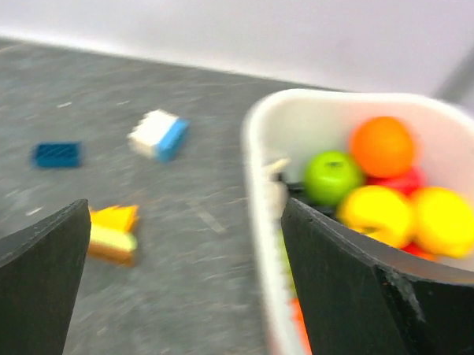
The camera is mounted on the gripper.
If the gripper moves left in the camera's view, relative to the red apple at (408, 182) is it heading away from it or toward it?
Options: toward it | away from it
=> away from it
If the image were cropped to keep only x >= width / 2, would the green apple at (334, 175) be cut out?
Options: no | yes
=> no
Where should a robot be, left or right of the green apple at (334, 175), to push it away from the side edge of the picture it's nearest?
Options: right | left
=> right
